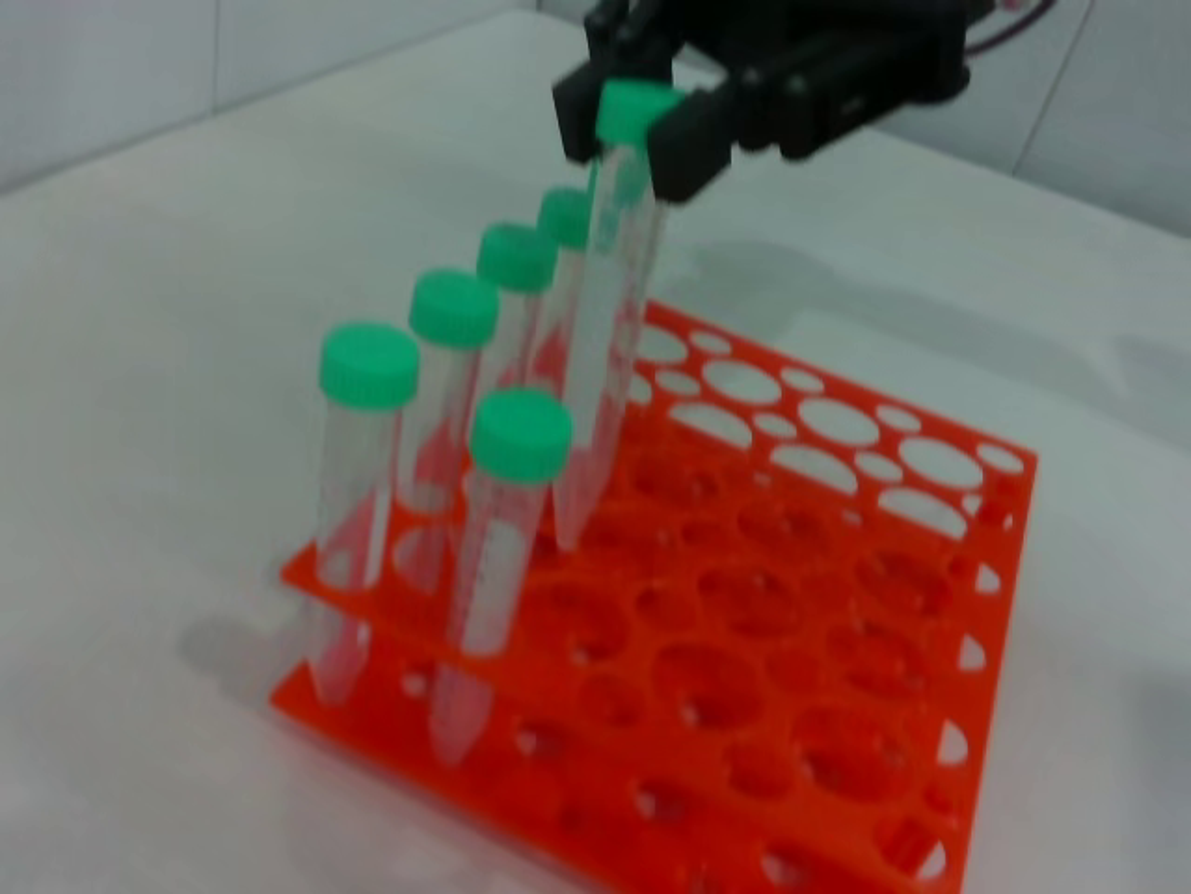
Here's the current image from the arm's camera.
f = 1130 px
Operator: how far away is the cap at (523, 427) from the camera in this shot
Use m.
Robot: ~0.228 m
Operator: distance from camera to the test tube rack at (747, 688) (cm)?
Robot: ~27.7 cm
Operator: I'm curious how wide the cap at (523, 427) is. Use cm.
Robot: ~1.9 cm
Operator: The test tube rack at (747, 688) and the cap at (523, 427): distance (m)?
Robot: ~0.095 m
